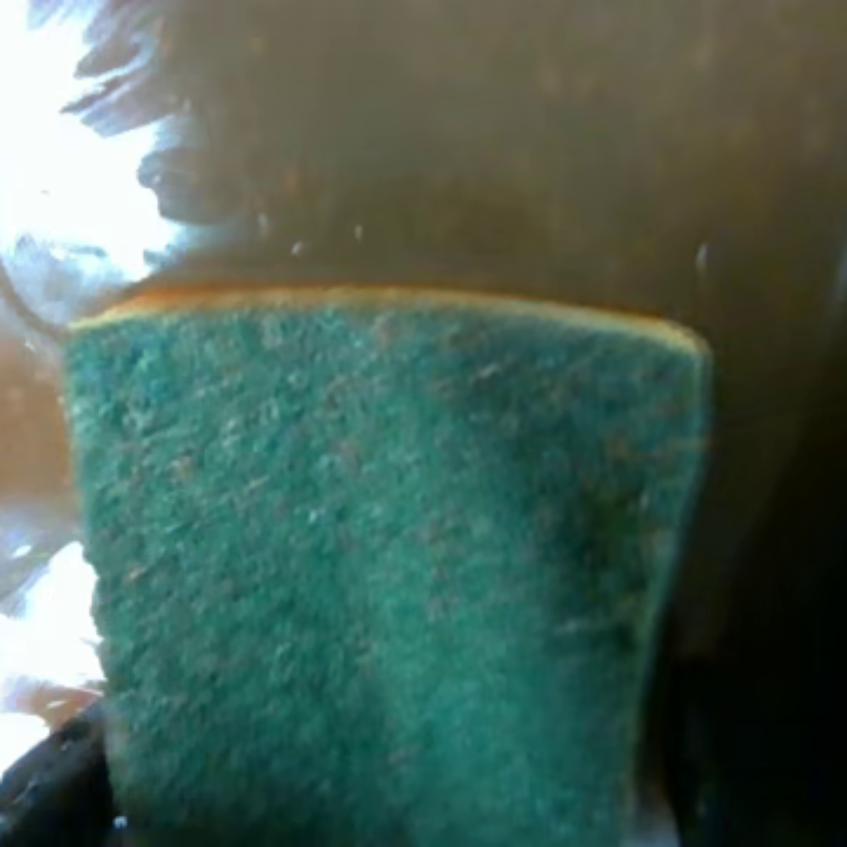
What's the spacing between the jaw tips and the green sponge at <384, 565>? Report lengths in cm. A rough figure will do. The distance from the fingertips to the green sponge at <384, 565> is 3 cm.
